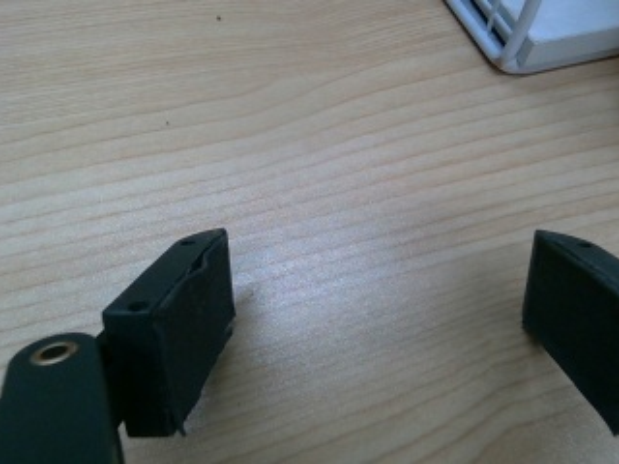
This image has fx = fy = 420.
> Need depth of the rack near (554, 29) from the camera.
12.9 cm.
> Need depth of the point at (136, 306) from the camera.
6.4 cm.
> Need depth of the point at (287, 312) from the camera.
10.5 cm.
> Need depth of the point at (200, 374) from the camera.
7.4 cm.
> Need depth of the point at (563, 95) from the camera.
13.6 cm.
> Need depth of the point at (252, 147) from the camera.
13.1 cm.
